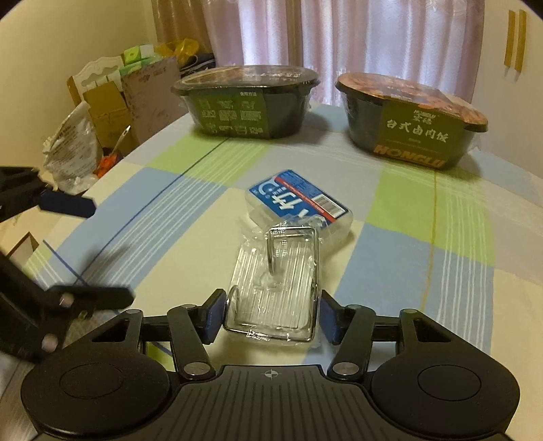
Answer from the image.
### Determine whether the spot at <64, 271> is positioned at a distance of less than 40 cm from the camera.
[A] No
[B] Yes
B

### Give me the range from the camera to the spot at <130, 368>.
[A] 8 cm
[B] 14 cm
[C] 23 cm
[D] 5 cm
D

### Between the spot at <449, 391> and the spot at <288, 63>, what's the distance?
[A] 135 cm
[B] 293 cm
A

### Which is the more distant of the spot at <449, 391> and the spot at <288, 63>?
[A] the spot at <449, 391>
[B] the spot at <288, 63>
B

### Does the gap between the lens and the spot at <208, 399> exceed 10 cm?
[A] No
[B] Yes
A

